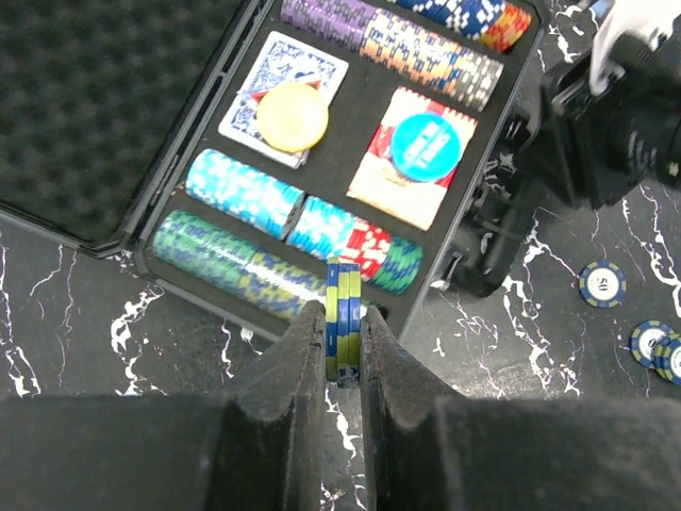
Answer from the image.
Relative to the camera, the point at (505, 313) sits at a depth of 383 mm.
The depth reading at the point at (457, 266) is 341 mm.
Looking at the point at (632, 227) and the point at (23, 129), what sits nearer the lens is the point at (23, 129).
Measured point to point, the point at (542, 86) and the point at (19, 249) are 421 mm apart.
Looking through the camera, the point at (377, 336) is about 109 mm away.
